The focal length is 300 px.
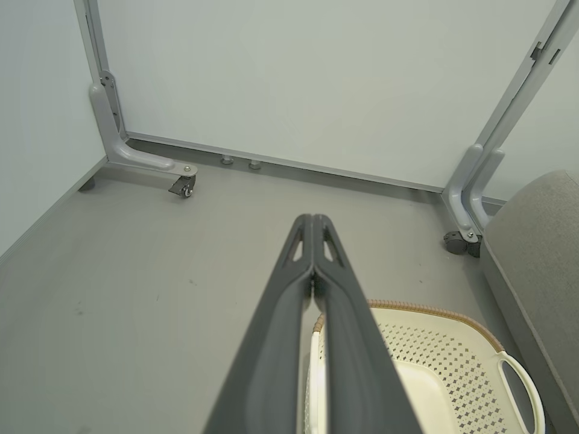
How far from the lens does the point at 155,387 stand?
476 mm

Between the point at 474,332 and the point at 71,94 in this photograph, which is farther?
the point at 71,94

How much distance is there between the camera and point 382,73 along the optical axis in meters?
0.671

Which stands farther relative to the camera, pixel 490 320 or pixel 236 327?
pixel 490 320

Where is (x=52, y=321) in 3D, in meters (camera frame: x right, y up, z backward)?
(-0.415, -0.184, -0.526)

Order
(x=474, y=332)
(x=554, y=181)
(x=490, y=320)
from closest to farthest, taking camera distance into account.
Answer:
1. (x=474, y=332)
2. (x=554, y=181)
3. (x=490, y=320)

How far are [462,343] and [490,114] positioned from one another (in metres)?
0.580

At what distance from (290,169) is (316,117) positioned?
23.6 cm

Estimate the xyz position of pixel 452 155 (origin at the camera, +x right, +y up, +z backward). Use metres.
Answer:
(0.460, 0.174, -0.801)

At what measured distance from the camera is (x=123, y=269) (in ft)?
2.023

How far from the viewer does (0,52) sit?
16.10 inches

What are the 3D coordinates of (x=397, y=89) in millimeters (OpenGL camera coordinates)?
(262, 310, -693)

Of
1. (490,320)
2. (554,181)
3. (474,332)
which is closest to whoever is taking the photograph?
(474,332)

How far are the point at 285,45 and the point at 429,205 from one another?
63.8 centimetres

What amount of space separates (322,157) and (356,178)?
0.625 feet

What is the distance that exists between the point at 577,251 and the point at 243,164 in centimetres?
81.5

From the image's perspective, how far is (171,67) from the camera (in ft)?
2.290

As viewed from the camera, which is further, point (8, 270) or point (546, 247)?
point (8, 270)

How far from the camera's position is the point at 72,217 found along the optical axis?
692 millimetres

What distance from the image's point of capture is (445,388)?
50.1 centimetres

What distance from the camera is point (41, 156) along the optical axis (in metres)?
0.534

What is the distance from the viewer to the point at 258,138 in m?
0.812

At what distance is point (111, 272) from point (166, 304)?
13.9 centimetres
